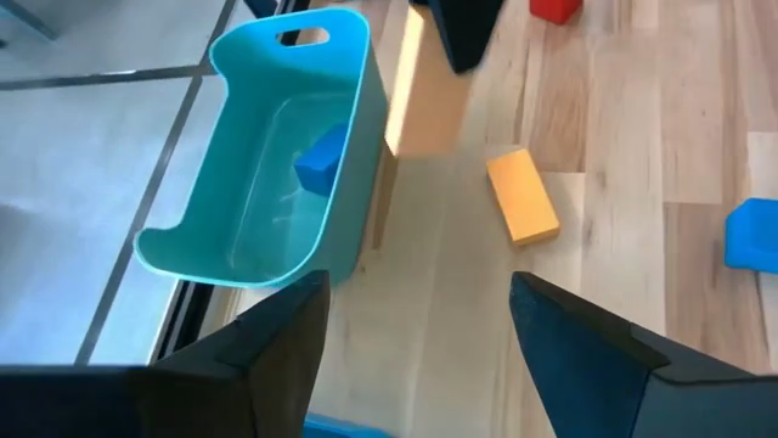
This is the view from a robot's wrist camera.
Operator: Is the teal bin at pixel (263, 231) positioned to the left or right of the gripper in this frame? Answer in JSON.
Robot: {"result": "left"}
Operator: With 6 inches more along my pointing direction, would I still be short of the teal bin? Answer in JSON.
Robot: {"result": true}
